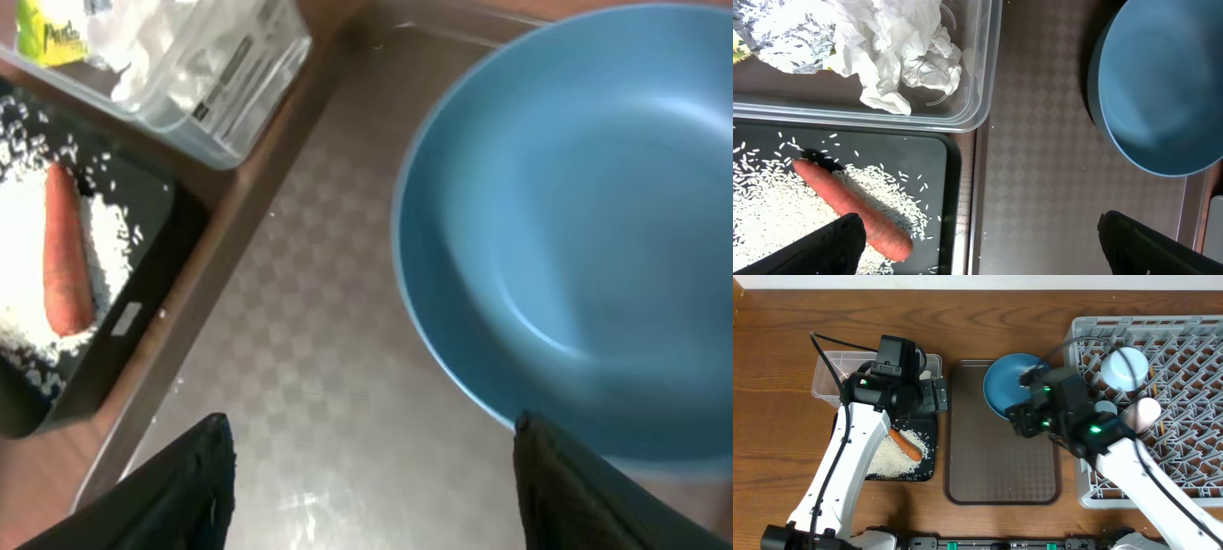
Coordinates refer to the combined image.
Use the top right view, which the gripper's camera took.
Query: Give the lateral move that would center the gripper on the black tray located at (941, 164). Use cm.
Result: Roughly 3.8 cm left for the black tray located at (941, 164).
Query: For this image, determine the depth of the black tray located at (941, 164). Use cm.
Result: Looks like 25.4 cm.
